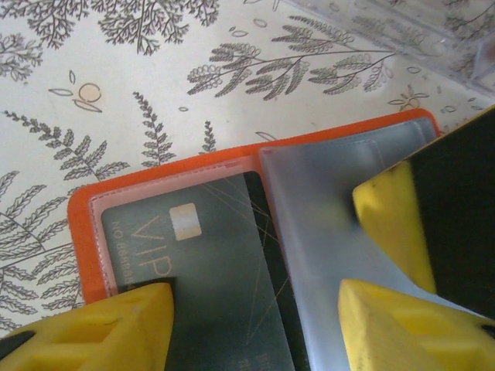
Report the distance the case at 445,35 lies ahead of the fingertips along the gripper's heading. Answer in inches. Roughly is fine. The case at 445,35: 3 in.
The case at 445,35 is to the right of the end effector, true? yes
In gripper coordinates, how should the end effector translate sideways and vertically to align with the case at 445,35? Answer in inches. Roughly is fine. It's 3 in right and 3 in up in the gripper's frame.
